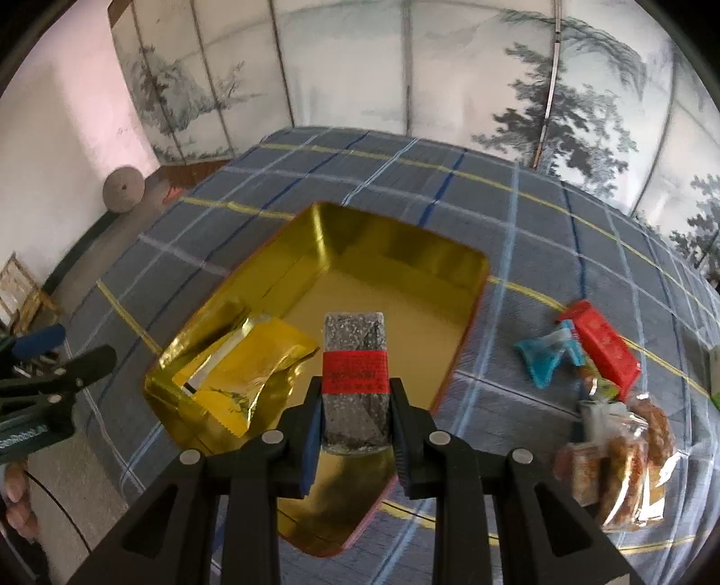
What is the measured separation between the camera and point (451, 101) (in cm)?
70.1

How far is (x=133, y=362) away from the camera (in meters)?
0.219

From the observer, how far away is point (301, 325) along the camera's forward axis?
0.234 metres

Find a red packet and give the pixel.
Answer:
[603, 347]

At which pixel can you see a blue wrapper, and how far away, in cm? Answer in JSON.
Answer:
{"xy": [540, 360], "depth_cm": 18.3}

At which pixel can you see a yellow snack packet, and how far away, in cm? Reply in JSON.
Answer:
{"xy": [252, 365], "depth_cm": 18.8}

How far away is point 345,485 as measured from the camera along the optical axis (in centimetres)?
15.7

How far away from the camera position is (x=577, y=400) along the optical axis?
0.553 feet

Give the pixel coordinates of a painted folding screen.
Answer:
(405,68)

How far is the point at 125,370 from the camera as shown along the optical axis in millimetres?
213

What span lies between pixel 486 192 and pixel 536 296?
19.6 cm

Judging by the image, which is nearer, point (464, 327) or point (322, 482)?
point (322, 482)

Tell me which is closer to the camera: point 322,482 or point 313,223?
point 322,482

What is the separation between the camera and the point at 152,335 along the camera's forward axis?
0.780 ft

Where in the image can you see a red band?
(356, 360)

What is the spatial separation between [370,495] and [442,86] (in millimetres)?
1065

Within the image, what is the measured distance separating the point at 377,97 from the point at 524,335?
101.0 centimetres

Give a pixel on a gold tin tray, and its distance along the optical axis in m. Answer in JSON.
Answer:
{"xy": [405, 252], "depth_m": 0.251}

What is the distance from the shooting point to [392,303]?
240 mm

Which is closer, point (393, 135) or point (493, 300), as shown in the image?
point (493, 300)

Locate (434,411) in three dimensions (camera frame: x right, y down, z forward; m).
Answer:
(0.043, 0.054, 0.139)

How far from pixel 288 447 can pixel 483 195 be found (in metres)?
0.397

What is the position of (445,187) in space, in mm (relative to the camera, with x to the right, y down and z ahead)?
(130, -177, 352)
